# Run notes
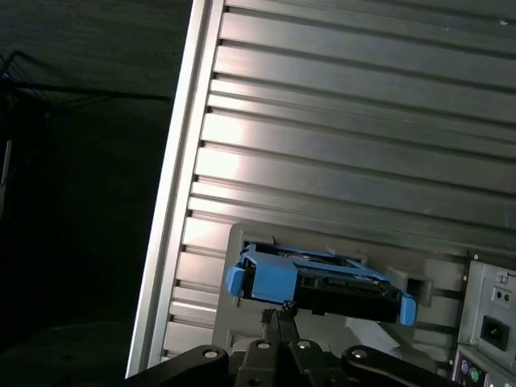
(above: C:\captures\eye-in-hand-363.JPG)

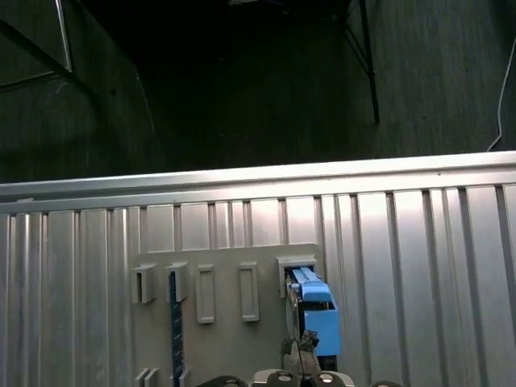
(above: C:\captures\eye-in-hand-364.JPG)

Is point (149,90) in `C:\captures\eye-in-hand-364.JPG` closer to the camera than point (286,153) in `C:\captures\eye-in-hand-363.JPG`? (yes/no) No.
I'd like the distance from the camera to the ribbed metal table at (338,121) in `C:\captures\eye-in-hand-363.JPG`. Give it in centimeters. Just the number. 35.7
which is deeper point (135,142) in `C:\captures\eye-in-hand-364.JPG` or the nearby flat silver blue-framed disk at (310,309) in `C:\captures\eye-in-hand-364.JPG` point (135,142) in `C:\captures\eye-in-hand-364.JPG`
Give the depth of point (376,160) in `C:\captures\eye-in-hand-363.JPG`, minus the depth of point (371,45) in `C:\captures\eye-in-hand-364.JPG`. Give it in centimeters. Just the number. -81.4
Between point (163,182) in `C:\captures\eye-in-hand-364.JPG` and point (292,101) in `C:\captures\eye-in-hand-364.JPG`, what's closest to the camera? point (163,182) in `C:\captures\eye-in-hand-364.JPG`
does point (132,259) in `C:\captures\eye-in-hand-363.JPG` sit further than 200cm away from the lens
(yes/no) No.
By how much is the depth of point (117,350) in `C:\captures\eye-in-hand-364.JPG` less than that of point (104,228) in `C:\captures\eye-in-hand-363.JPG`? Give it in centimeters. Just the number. 80.5
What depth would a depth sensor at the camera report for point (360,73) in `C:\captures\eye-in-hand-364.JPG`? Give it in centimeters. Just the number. 115.8
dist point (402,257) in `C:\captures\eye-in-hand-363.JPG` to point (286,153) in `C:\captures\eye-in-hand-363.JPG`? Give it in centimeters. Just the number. 17.2
